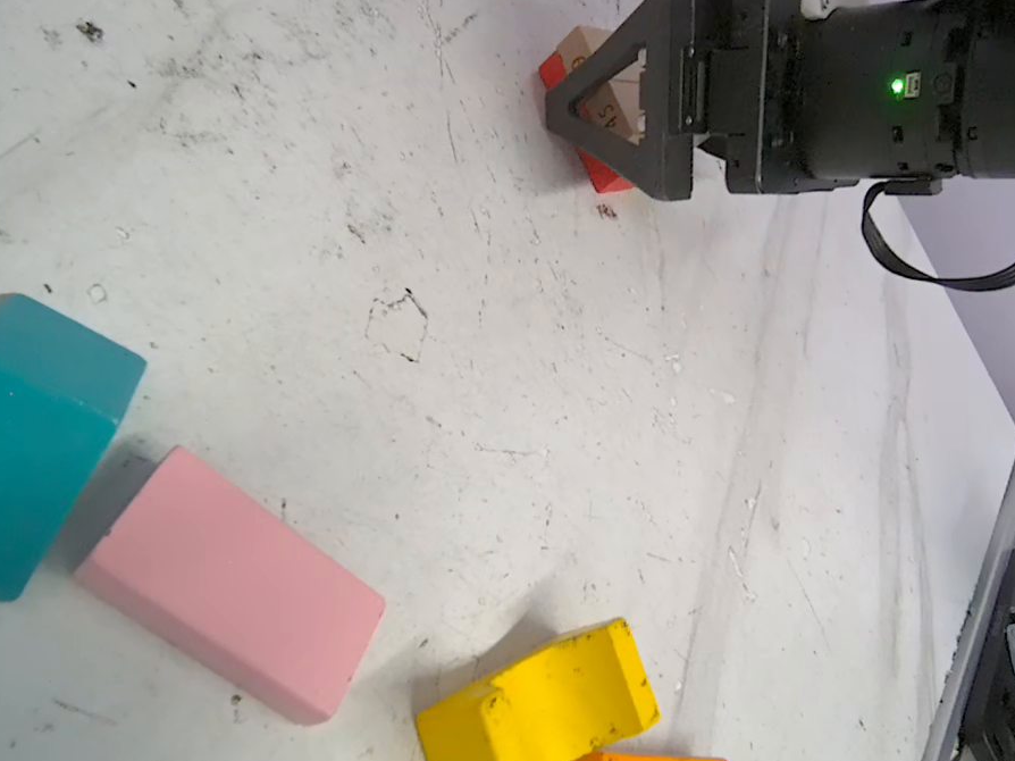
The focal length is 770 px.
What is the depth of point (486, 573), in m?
0.230
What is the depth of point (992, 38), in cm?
23.6
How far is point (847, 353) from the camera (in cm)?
46.8
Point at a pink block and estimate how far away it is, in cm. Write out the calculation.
Position in the image: (236, 584)
Opposite edges: (125, 510), (350, 679)
Size in the image = sqrt((350 - 125)^2 + (679 - 510)^2) = 281 px
Actual size ≈ 5.9 cm
Distance = focal length * actual size / size in the image = 770 * 5.9 / 281 = 16.2 cm
